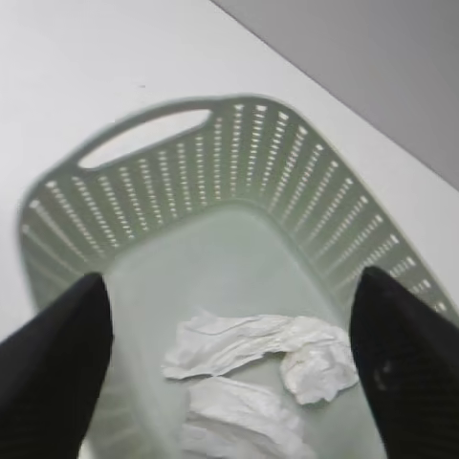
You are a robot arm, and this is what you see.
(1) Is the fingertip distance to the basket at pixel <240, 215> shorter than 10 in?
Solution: Yes
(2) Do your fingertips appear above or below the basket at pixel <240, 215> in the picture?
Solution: Below
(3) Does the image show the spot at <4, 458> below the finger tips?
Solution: Yes
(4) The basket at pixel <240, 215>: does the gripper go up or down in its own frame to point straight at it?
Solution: Down
